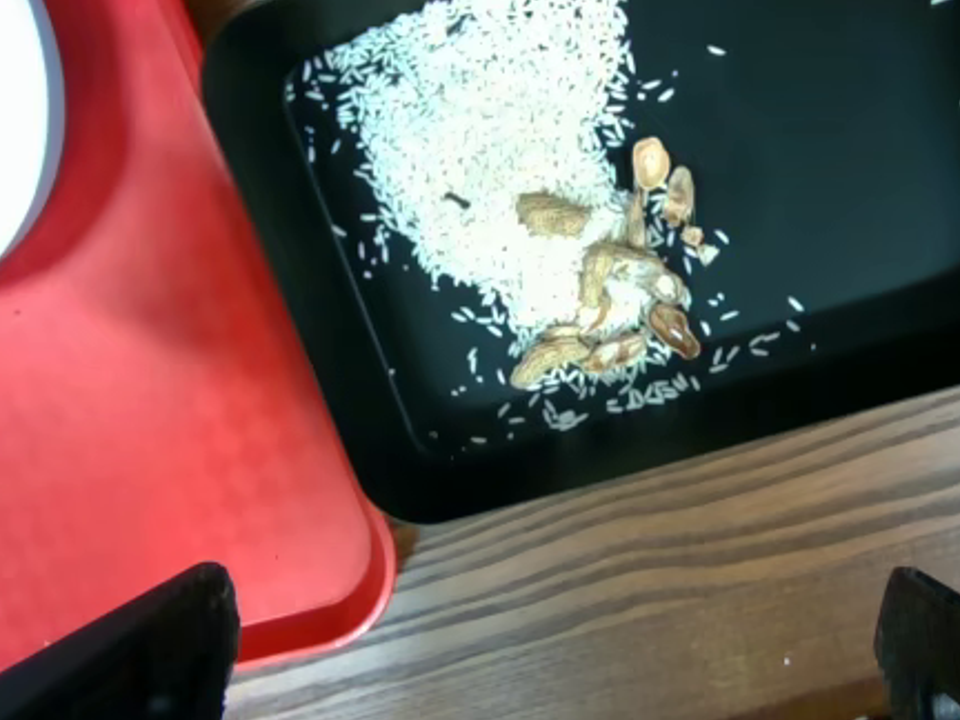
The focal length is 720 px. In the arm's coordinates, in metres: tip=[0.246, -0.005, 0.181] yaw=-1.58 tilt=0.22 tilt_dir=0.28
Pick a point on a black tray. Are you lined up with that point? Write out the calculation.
Black tray: at (896, 136)
Going straight down, the gripper lands at: (589, 322)
Gap right in the image ≈ 0.107 m
Gap up in the image ≈ 0.068 m
Image right, in the arm's axes = (cos(yaw), sin(yaw)) = (cos(-1.58), sin(-1.58)) = (-0.009, -1.000)
Image up, in the arm's axes = (-sin(yaw), cos(yaw)) = (1.000, -0.009)
Move = gap right × image right + gap up × image up = 0.107 × (-0.009, -1.000) + 0.068 × (1.000, -0.009) = (0.067, -0.108) m
New position = tip + move = (0.246, -0.005) + (0.067, -0.108) = (0.313, -0.113) m
Distance to move = √(0.067² + (-0.108)²) = 0.127 m
Lined up (within 0.02 m)? 0.127 ≥ 0.02, so no
